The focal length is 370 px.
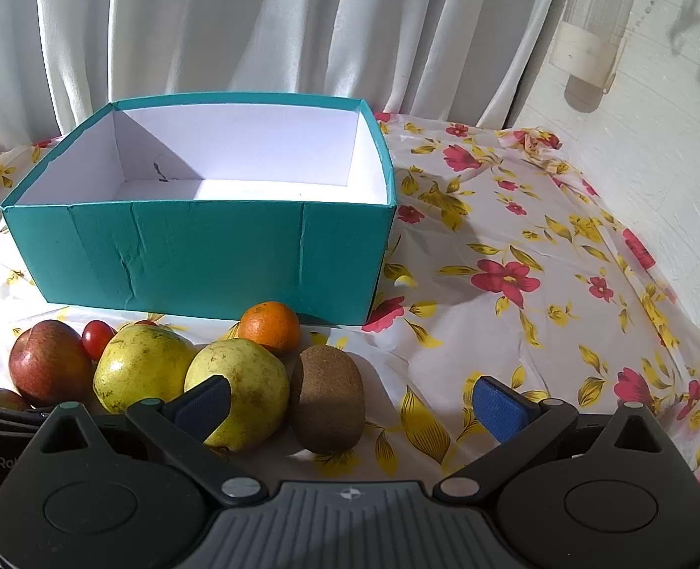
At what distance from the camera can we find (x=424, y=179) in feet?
1.50

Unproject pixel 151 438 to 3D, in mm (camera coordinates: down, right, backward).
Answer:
(33, -42, -66)

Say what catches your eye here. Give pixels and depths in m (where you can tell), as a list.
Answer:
- brown kiwi (327, 397): 0.202 m
- guava (241, 393): 0.176 m
- white wall (668, 179)

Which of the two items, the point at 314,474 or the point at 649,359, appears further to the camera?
the point at 649,359

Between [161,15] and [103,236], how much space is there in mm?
399

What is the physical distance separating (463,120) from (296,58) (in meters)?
0.34

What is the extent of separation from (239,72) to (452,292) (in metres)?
0.46

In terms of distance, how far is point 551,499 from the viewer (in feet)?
0.16

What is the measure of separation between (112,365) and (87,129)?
0.26 meters

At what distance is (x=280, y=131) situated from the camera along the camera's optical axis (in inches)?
14.36

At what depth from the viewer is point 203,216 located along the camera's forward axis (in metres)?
0.20

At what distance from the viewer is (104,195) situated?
33.8 centimetres

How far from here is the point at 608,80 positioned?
16.05 inches

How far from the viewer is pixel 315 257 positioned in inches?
9.01

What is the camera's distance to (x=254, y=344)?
199 mm

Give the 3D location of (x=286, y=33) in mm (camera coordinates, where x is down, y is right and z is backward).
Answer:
(-376, -95, -458)

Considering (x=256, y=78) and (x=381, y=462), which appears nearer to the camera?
(x=381, y=462)

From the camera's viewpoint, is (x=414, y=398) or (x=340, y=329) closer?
(x=414, y=398)
